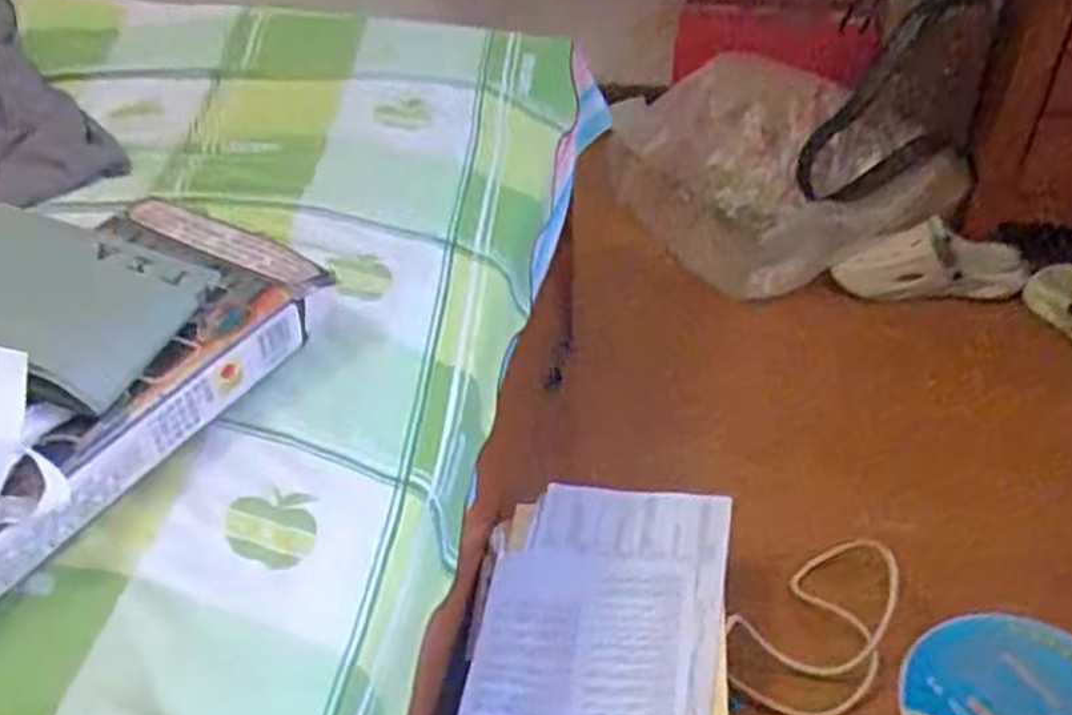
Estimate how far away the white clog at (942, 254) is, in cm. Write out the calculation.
Edges: (828, 271), (1030, 269)
True size ≈ 32.4 cm
Size in the image = √((1030 - 828)² + (271 - 269)²) = 202 px
Focal length ≈ 960 px
Depth = focal length · true size / size in the image = 960 · 32.4 / 202 = 154.0 cm
